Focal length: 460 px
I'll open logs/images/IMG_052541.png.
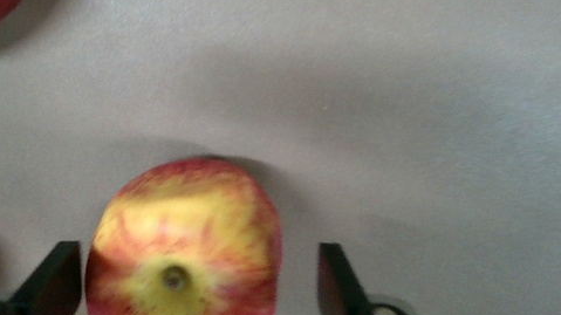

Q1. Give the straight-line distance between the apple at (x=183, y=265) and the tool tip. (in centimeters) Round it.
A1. 3 centimeters

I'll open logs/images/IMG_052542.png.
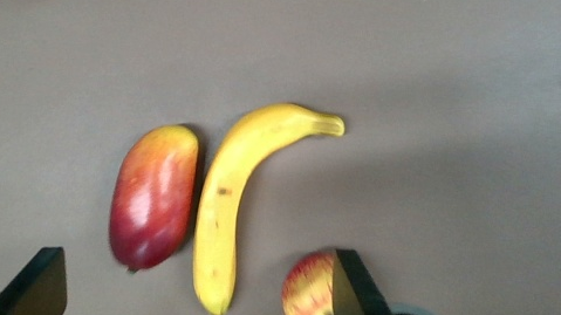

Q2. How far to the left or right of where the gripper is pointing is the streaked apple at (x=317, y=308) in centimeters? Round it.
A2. 7 centimeters to the right

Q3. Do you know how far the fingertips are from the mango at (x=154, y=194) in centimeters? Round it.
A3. 19 centimeters

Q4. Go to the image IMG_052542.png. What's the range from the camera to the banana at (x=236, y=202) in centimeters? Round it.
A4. 36 centimeters

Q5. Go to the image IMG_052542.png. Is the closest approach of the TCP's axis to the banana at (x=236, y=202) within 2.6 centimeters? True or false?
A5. false

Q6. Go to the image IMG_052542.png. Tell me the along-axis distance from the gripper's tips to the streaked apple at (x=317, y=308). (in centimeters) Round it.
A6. 15 centimeters

